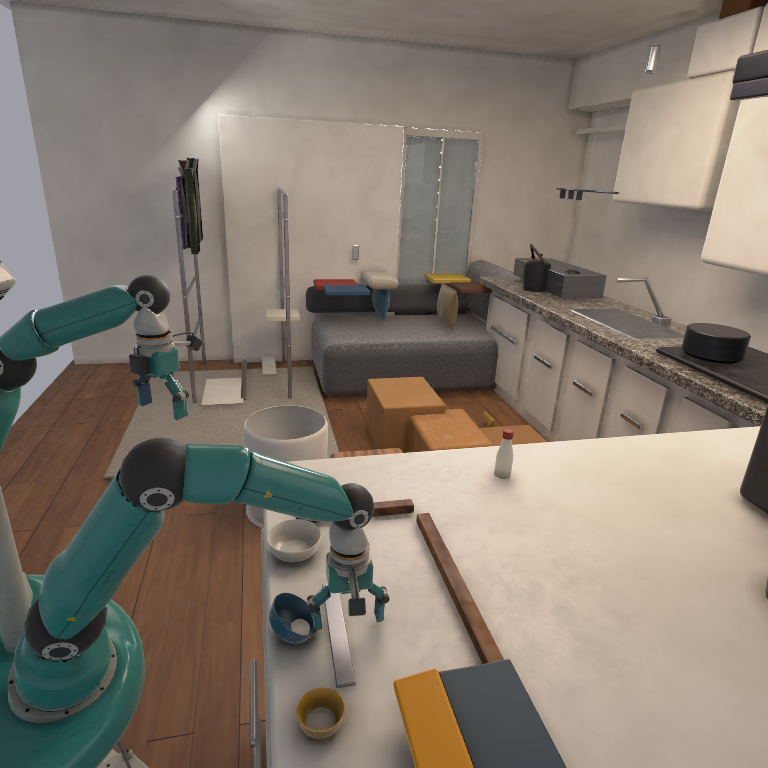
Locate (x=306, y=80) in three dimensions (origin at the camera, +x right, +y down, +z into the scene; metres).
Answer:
(-0.622, -2.437, 4.297)

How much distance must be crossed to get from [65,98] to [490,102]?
3.39 meters

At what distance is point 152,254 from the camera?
4514 millimetres

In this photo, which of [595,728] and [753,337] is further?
[753,337]

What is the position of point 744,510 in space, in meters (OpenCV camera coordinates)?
(0.882, 0.310, 1.310)

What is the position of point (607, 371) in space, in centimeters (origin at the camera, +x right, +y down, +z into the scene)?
(124.9, -7.0, 299.1)

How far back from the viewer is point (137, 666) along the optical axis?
958 mm

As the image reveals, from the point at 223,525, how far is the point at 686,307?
11.510 ft

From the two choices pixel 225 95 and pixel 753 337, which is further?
pixel 225 95

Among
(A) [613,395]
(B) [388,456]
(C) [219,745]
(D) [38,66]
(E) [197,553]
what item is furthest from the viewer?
(D) [38,66]

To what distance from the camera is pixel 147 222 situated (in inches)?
173.89

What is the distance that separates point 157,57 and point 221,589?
3892 millimetres

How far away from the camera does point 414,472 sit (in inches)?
55.53

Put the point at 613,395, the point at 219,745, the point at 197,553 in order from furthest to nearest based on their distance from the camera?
the point at 613,395 > the point at 197,553 > the point at 219,745

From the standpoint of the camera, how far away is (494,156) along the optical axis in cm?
485.1

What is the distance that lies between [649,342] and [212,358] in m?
3.67

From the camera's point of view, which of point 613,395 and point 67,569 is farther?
point 613,395

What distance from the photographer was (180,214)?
3610 mm

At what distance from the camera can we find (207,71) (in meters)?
4.13

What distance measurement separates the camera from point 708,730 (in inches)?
30.52

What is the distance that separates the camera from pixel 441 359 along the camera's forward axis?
4.26m

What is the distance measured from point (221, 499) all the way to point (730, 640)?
0.90 metres

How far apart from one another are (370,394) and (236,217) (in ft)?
6.67
